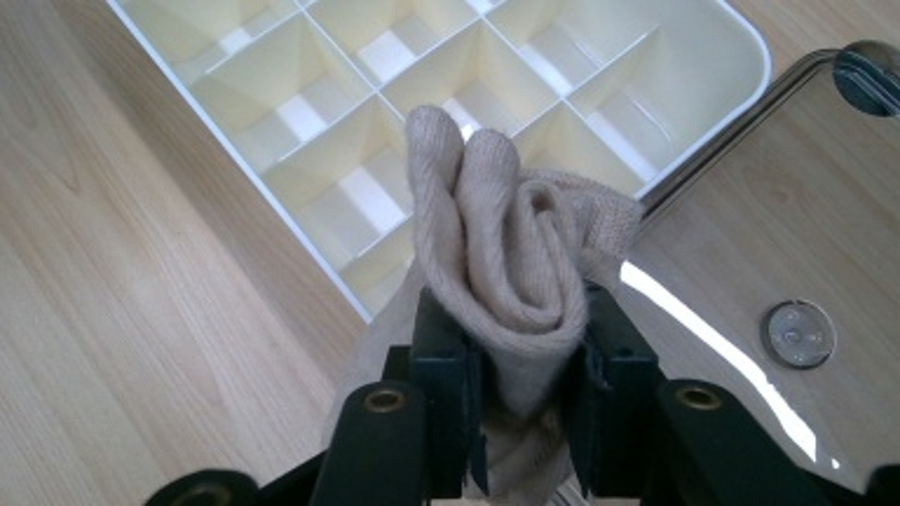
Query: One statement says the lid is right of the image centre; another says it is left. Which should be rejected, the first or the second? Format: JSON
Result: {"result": "the second"}
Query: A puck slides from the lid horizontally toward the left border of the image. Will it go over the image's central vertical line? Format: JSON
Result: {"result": "yes"}
